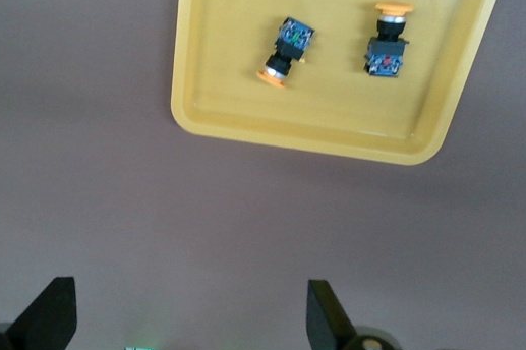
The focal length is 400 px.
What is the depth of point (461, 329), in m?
0.61
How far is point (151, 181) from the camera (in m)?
0.56
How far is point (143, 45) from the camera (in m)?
0.48
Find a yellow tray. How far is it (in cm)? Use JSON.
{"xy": [219, 113], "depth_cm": 50.9}
